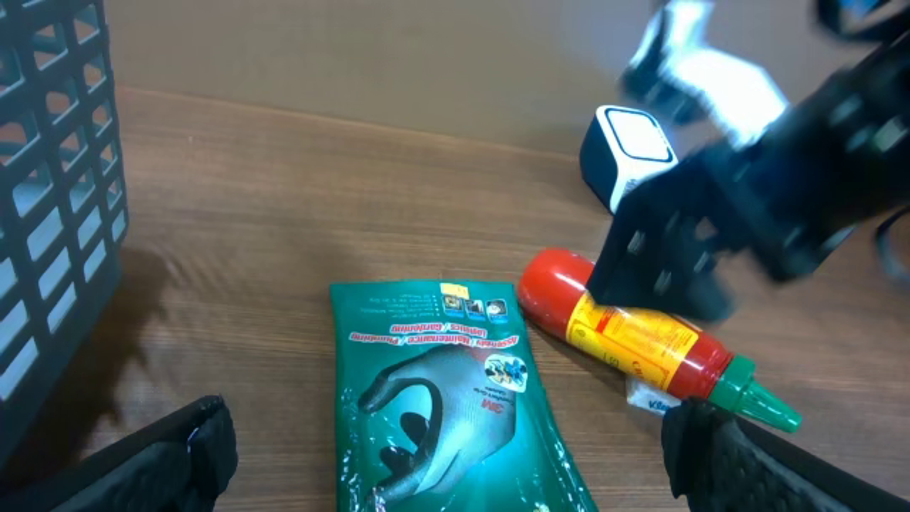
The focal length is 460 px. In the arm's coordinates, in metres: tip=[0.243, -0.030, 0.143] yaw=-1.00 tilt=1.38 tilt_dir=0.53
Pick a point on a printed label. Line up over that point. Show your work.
Printed label: pixel (636, 339)
Going straight down, the gripper lands: below the image
Gap right in the image: about 0.138 m
Gap up in the image: about 0.147 m
Image right, in the arm's axes = (cos(yaw), sin(yaw)) = (cos(-1.00), sin(-1.00)) = (0.540, -0.841)
Image up, in the arm's axes = (-sin(yaw), cos(yaw)) = (0.841, 0.540)
Move = gap right * image right + gap up * image up = 0.138 * (0.540, -0.841) + 0.147 * (0.841, 0.540) = (0.198, -0.037) m
New position = tip + move = (0.243, -0.030) + (0.198, -0.037) = (0.441, -0.067) m
Length of the move = sqrt(0.198^2 + (-0.037)^2) = 0.201 m
Lined up before the move (within 0.02 m)? 0.201 >= 0.02, so no
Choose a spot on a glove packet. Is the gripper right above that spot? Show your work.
Glove packet: pixel (450, 445)
Going straight down, the gripper lands: below the image
Gap right in the image: about 0.026 m
Gap up in the image: about 0.079 m
Image right, in the arm's axes = (cos(yaw), sin(yaw)) = (cos(-1.00), sin(-1.00)) = (0.540, -0.841)
Image up, in the arm's axes = (-sin(yaw), cos(yaw)) = (0.841, 0.540)
Move = gap right * image right + gap up * image up = 0.026 * (0.540, -0.841) + 0.079 * (0.841, 0.540) = (0.080, 0.021) m
New position = tip + move = (0.243, -0.030) + (0.080, 0.021) = (0.323, -0.009) m
Length of the move = sqrt(0.080^2 + 0.021^2) = 0.083 m
Lined up (within 0.02 m)? 0.083 >= 0.02, so no
